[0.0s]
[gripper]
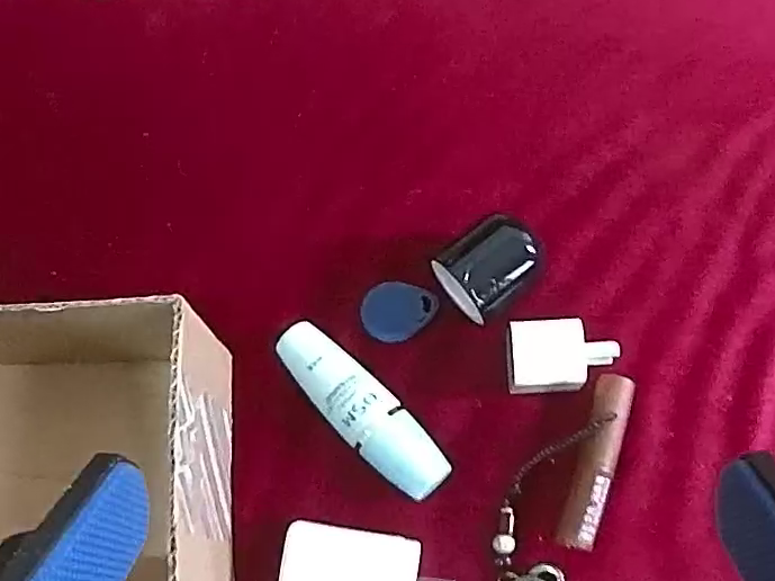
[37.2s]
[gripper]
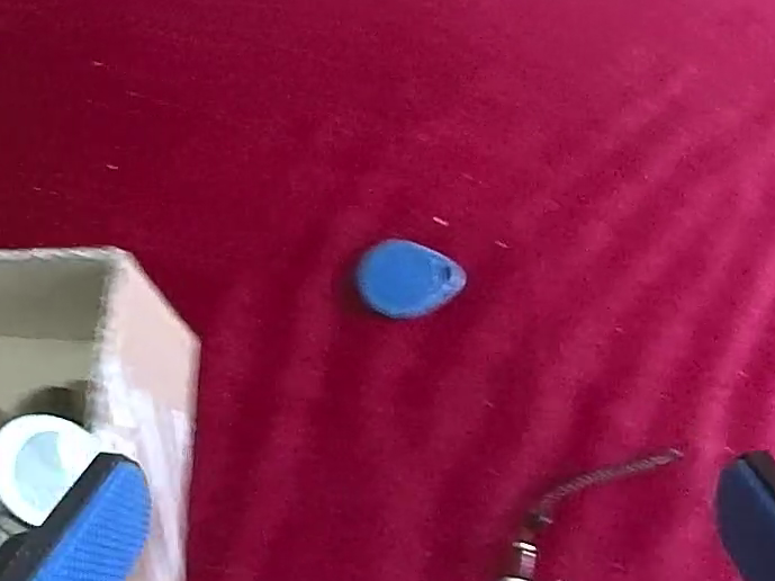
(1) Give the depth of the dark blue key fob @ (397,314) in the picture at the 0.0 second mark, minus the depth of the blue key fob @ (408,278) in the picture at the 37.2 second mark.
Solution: 67 millimetres
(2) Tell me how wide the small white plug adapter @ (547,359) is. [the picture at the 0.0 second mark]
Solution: 29 millimetres
